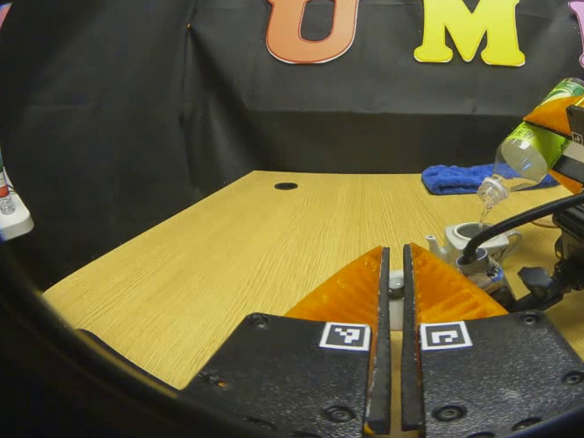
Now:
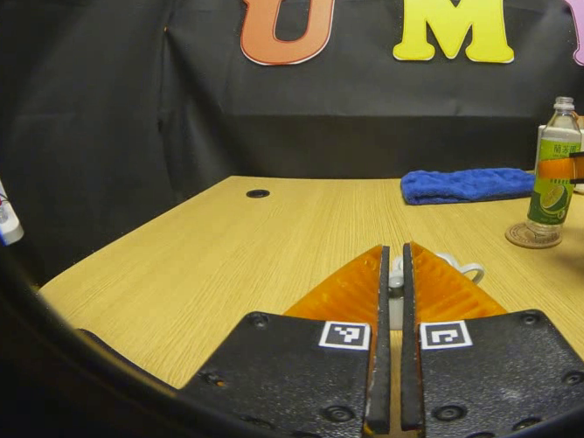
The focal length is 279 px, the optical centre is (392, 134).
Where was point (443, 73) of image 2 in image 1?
[460, 75]
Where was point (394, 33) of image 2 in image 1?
[415, 36]
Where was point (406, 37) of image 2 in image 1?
[426, 40]
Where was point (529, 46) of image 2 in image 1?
[539, 51]
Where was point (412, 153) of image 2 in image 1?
[431, 149]
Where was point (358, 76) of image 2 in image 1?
[381, 76]
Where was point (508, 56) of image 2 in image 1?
[520, 60]
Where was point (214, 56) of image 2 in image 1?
[239, 53]
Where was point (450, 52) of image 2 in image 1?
[467, 56]
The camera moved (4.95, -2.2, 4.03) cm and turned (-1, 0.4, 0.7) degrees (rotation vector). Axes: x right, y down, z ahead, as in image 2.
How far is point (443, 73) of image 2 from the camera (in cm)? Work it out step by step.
In image 1: (460, 75)
Lens distortion: too large to triangulate
Depth by eye ≈ 68.5 cm
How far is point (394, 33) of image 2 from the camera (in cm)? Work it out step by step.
In image 1: (415, 36)
Lens distortion: too large to triangulate
Depth by eye ≈ 68.1 cm
